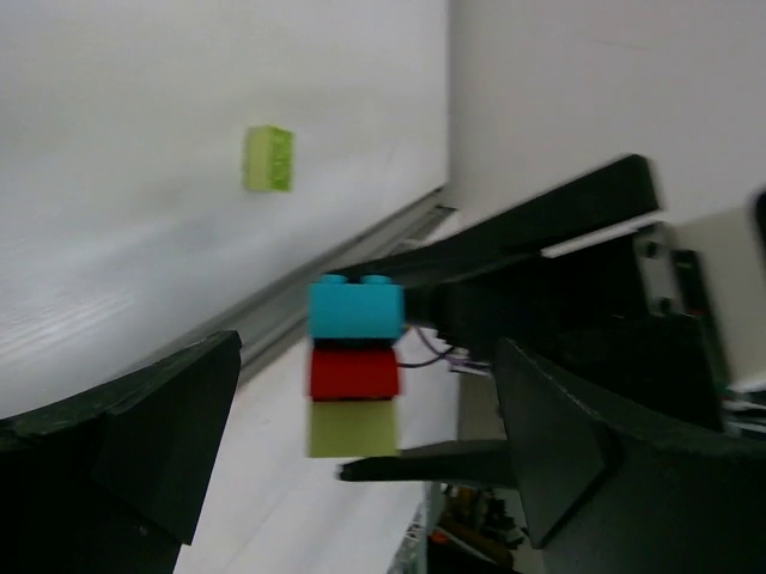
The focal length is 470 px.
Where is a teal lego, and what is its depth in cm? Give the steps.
Position in the image: (365, 310)
Opposite edges: (309, 307), (403, 307)
Size in pixels = 403 - 309 = 94 px
True size ~ 3.2 cm
Distance from the camera = focal length * true size / size in pixels = 470 * 3.2 / 94 = 16.0 cm
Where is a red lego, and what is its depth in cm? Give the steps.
Position in the image: (344, 373)
Opposite edges: (310, 375), (397, 373)
Size in pixels = sqrt((397 - 310)**2 + (375 - 373)**2) = 87 px
True size ~ 3.1 cm
Distance from the camera = focal length * true size / size in pixels = 470 * 3.1 / 87 = 16.7 cm
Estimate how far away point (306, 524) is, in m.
0.51
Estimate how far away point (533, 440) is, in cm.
10.9
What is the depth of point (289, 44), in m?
0.38
